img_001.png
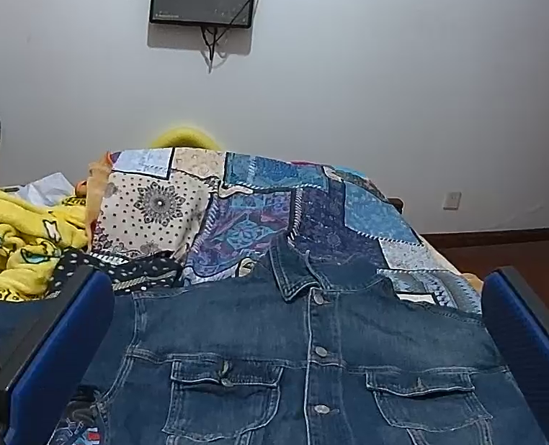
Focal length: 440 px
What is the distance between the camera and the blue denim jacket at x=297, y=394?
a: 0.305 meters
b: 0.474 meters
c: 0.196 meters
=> b
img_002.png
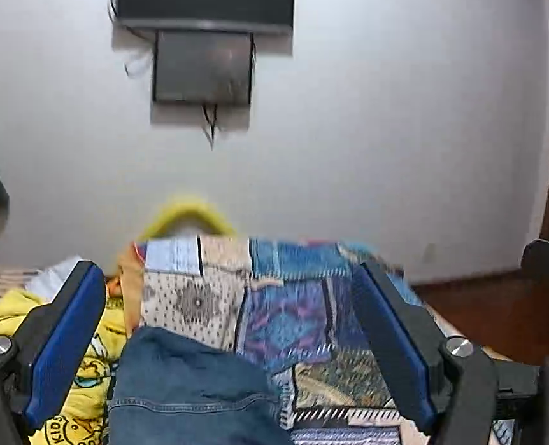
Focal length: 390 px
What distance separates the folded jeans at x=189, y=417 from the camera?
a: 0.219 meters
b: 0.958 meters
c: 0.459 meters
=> c
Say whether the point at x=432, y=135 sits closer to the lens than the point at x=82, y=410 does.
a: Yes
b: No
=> b
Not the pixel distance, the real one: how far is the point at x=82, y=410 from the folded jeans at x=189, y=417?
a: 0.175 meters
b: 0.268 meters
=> a
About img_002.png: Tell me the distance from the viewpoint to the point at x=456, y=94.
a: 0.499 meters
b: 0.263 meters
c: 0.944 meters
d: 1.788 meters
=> d
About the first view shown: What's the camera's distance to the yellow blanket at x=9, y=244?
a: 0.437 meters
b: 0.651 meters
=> b
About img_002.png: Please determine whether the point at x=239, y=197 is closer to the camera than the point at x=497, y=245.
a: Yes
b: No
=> a
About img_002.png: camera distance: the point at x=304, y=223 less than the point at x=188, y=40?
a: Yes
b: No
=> b
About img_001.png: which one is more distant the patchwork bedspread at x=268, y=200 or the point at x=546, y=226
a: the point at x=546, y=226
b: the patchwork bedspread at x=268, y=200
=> a
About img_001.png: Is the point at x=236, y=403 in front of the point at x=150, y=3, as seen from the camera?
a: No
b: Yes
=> b
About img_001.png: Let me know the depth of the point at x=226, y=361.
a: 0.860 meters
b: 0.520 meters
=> b
